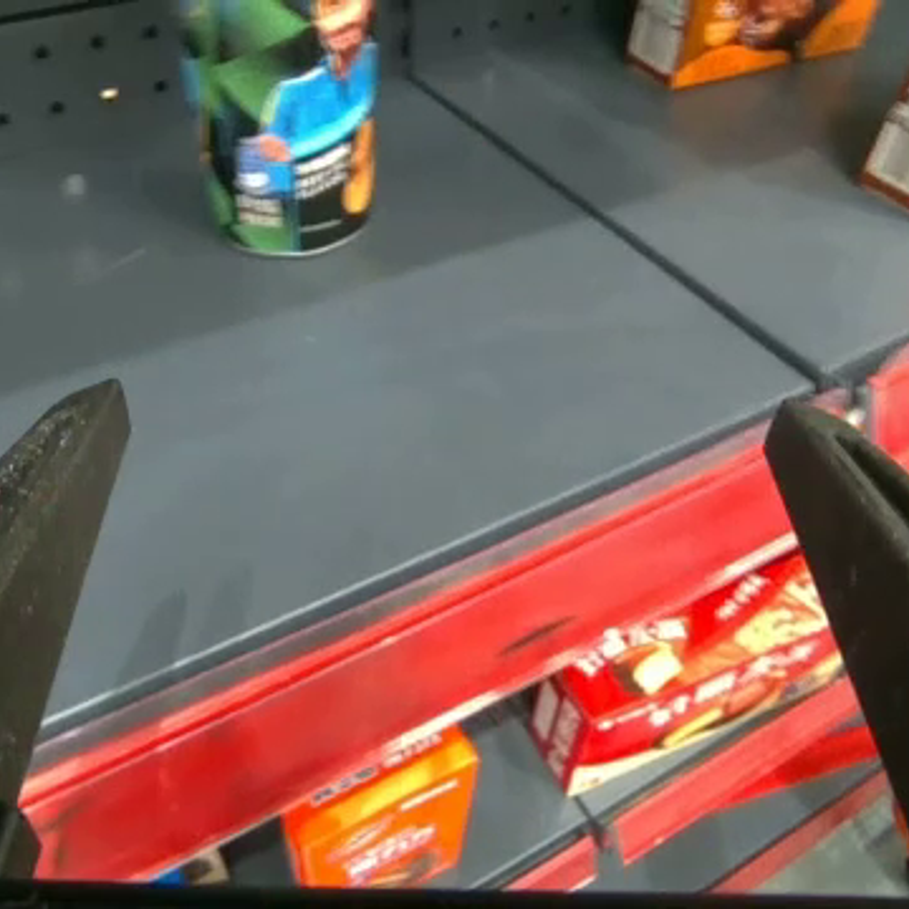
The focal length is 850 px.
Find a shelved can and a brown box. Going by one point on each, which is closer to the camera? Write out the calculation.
Shelved can: pixel (284, 59), depth ≈ 27.0 cm
Brown box: pixel (703, 39), depth ≈ 41.2 cm
Comparison: 27.0 < 41.2
Closer to the camera: shelved can
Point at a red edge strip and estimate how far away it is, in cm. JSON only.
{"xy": [844, 809], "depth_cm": 97.3}
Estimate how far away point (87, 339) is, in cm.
29.2
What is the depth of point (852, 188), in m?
0.362
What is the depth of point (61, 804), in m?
0.193
